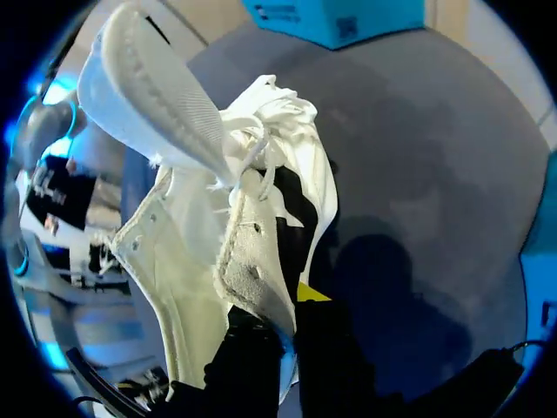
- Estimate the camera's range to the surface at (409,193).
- 147 mm
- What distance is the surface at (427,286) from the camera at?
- 125 mm
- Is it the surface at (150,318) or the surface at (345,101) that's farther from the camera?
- The surface at (150,318)
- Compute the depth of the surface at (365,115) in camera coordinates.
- 175 mm
